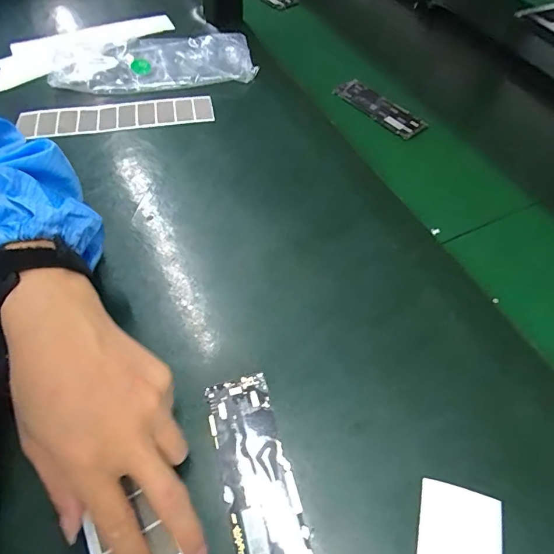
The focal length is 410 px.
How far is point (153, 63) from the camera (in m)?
0.499
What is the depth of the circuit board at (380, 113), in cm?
50.2
